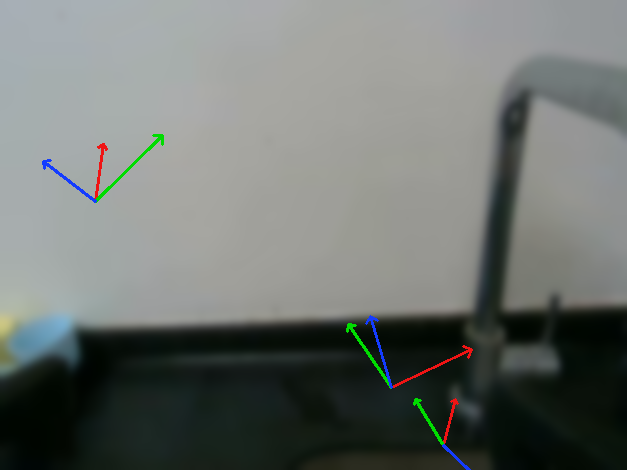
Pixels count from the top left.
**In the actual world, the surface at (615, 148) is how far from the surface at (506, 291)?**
19.3 centimeters

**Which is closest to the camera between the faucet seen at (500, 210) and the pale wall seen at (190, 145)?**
The faucet

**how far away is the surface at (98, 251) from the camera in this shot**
52.5 centimeters

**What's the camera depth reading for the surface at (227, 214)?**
49.9 centimeters

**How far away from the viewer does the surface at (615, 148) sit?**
46.8 centimeters

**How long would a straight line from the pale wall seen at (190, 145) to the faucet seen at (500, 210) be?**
31.7 centimeters

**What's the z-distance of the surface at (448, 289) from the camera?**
53.9 centimeters

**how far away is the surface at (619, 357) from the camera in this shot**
52.5 centimeters

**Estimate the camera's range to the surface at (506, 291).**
54.5 centimeters

